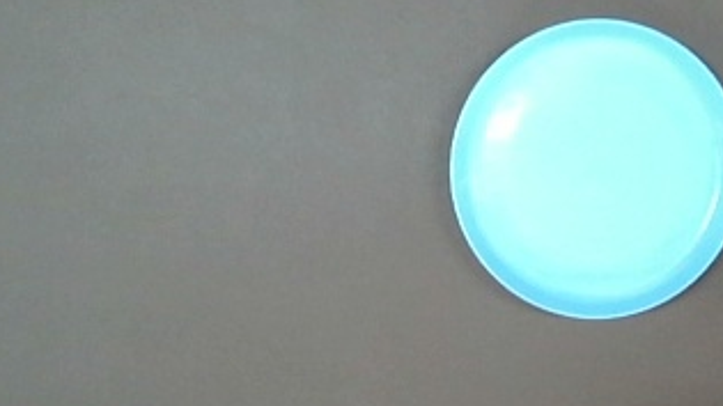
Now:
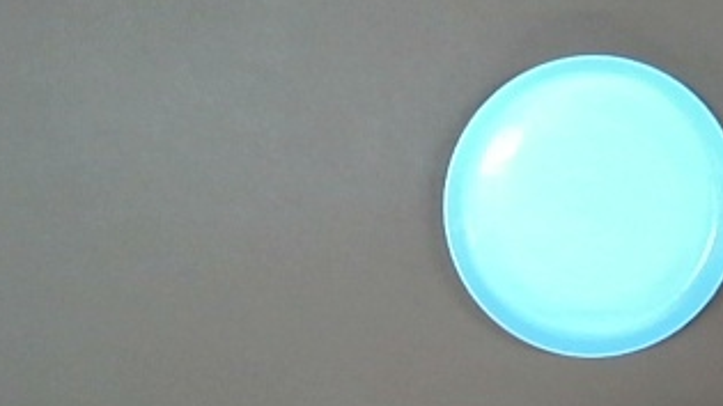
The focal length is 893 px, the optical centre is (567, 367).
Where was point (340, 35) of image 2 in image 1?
out of view
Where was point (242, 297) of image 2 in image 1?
[251, 259]
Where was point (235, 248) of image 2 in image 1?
[244, 211]
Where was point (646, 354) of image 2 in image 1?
[650, 316]
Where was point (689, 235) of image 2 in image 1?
[692, 198]
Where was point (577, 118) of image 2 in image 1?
[582, 81]
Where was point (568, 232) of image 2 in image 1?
[572, 195]
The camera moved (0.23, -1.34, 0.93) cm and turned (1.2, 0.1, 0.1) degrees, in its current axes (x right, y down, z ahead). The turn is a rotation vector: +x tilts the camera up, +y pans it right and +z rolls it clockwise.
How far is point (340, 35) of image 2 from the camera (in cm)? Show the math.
In image 1: out of view, so can't triangulate
Depth by eye ≈ 55.0 cm
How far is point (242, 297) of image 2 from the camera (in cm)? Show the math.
In image 1: (251, 259)
Lens distortion: small
With the camera's turn undone = (251, 259) rotated by (-1.2, -0.1, -0.1) degrees = (250, 278)
Parallax in y = 278 − 297 = -19 px
Pixels from centre = 278 − 367 = -89 px
Depth = (focal length × move down − pixels from centre × move ahead) / parallax = (893 × (-1.34) − (-89) × 0.93) / (-19) = (-1196.62 − (-82.77)) / (-19) = -1113.85 / (-19) = 58.6 cm
